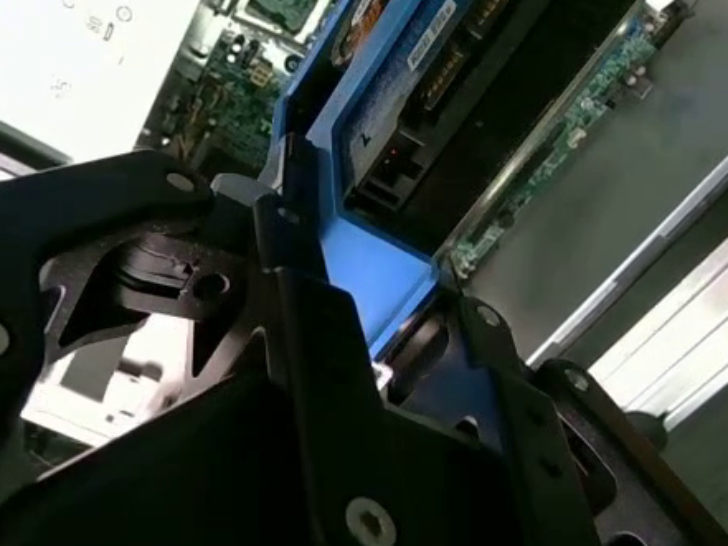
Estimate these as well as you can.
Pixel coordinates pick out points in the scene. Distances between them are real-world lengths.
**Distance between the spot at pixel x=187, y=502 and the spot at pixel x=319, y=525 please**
Approximately 1.4 cm

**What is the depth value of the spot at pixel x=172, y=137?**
Approximately 42.8 cm

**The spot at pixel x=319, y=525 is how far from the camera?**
Approximately 6.4 cm

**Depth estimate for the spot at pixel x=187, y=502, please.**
Approximately 6.6 cm

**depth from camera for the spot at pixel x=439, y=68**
Approximately 12.5 cm

